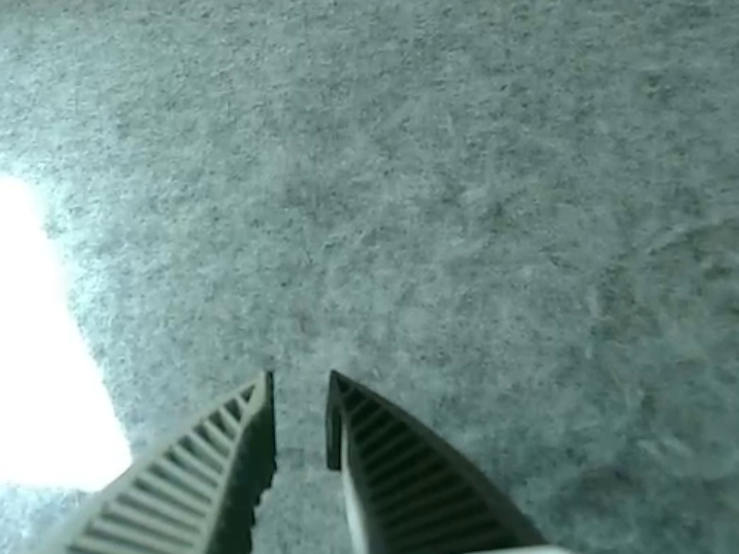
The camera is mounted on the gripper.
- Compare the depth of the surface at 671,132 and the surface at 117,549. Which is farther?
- the surface at 671,132
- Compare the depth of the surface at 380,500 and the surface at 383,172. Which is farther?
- the surface at 383,172
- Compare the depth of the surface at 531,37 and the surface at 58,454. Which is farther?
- the surface at 531,37
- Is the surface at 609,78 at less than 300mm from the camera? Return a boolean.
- true
